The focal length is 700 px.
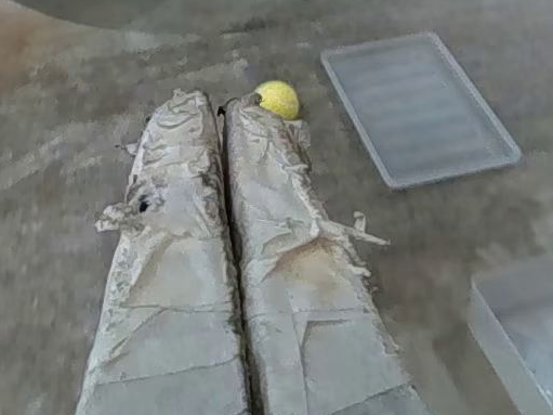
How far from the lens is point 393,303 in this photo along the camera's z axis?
822 millimetres

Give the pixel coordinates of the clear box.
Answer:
(501, 321)

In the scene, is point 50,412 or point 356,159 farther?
point 356,159

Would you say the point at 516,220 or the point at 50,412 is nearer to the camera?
the point at 50,412

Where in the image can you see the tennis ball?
(276, 98)

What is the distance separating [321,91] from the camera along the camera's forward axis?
1.028 metres

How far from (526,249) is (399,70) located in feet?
1.060

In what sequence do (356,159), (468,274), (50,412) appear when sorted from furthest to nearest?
(356,159), (468,274), (50,412)

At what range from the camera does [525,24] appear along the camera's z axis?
1.126 meters

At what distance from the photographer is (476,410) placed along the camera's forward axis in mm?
758

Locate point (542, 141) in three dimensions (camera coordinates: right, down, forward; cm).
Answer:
(34.1, -8.9, 98.0)

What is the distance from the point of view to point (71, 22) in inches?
44.31

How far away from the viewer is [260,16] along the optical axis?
1.134 m

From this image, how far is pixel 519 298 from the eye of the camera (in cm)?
83.0

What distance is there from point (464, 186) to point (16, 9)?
78.7cm

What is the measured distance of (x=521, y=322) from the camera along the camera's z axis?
32.32 inches

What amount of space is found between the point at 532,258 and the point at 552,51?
0.381 m

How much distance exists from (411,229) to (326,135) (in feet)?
0.585

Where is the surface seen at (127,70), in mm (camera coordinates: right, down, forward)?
(-234, -211, 1050)
